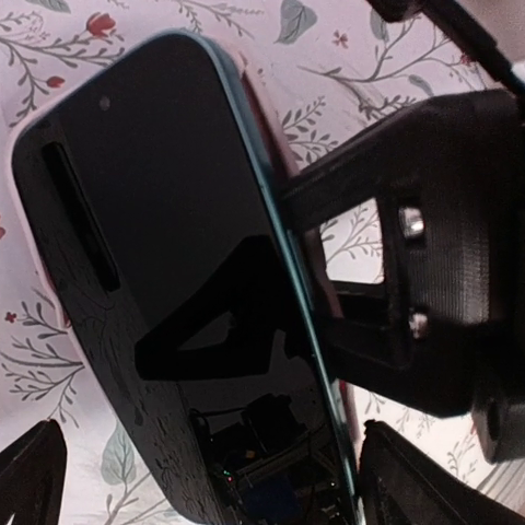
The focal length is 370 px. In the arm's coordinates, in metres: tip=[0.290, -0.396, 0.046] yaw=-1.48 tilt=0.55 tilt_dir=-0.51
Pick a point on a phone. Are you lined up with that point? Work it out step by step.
Phone: at (143, 175)
Where the gripper would land: (174, 395)
Offset right in the image ≈ -0.019 m
Offset up in the image ≈ 0.068 m
Image right, in the arm's axes = (cos(yaw), sin(yaw)) = (cos(-1.48), sin(-1.48)) = (0.091, -0.996)
Image up, in the arm's axes = (-sin(yaw), cos(yaw)) = (0.996, 0.091)
Move = offset right · image right + offset up · image up = -0.019 · (0.091, -0.996) + 0.068 · (0.996, 0.091) = (0.066, 0.025) m
Goal = tip + move = (0.290, -0.396) + (0.066, 0.025) = (0.356, -0.371) m
Length of the move = √(0.066² + 0.025²) = 0.071 m
Lined up (within 0.02 m)? 0.071 ≥ 0.02, so no
